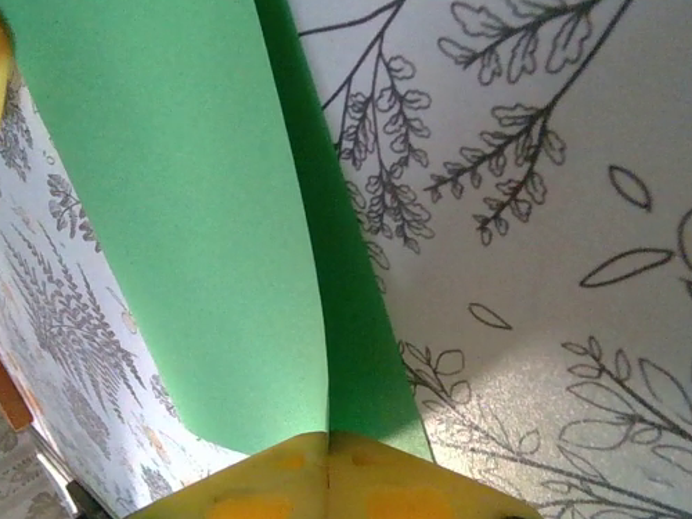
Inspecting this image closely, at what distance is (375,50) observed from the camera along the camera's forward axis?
6.1 cm

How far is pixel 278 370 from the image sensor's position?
4.29 inches

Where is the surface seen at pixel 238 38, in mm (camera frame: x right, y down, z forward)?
(-15, -30, 73)

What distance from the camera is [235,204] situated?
92 millimetres

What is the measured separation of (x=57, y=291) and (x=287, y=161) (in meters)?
0.179

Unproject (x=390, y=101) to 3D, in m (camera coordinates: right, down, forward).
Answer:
(0.005, -0.018, 0.063)

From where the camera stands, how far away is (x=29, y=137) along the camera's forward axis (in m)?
0.156

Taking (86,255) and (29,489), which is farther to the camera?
(29,489)

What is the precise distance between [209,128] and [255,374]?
5.5 centimetres

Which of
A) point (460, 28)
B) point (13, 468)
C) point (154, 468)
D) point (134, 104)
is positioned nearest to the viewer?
point (460, 28)

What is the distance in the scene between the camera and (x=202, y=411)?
0.499 ft

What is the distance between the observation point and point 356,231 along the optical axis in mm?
77

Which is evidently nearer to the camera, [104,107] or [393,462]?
[393,462]

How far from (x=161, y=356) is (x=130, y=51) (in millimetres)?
92

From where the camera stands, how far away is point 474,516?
0.064 metres

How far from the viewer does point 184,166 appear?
98mm

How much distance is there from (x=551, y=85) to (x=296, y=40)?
33 millimetres

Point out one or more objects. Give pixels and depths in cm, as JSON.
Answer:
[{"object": "sheet", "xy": [179, 170], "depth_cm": 10.0}]
